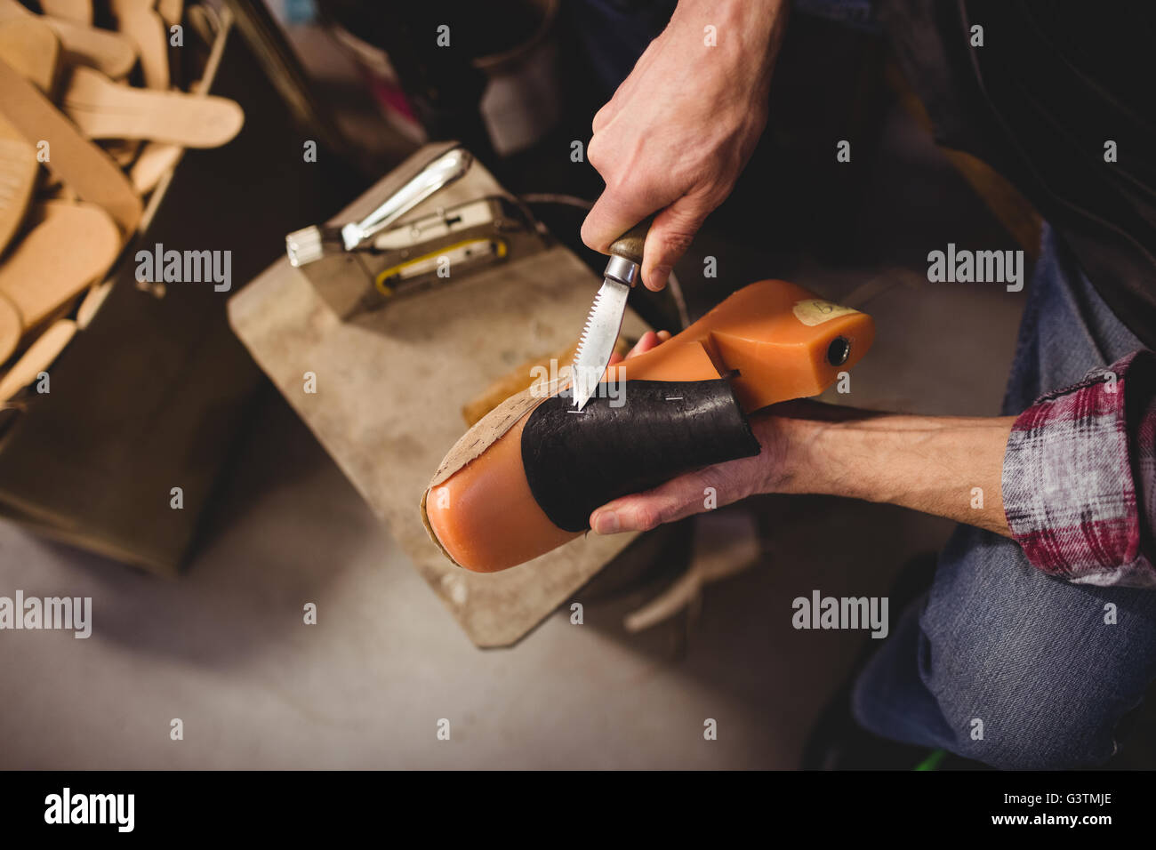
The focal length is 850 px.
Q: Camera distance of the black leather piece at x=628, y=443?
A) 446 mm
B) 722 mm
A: A
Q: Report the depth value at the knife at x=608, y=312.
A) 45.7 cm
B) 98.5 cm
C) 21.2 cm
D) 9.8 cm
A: A
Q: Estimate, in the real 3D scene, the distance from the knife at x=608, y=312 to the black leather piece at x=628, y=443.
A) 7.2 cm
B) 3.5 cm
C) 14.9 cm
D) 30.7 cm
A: A
